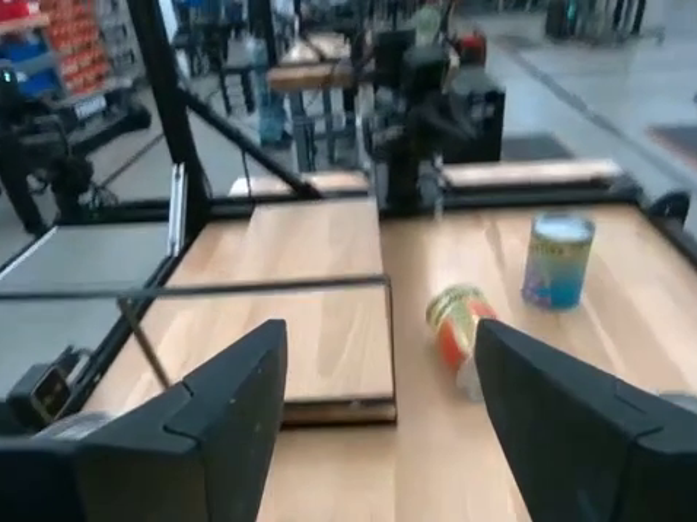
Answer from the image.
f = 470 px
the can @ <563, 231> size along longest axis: 112 millimeters
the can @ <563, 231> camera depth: 520 millimeters
